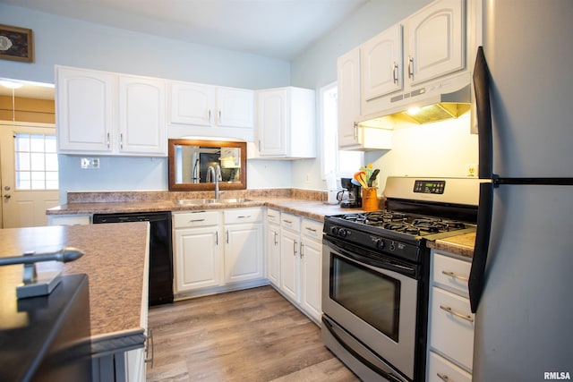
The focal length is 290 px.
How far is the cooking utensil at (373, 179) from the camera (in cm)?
228.3
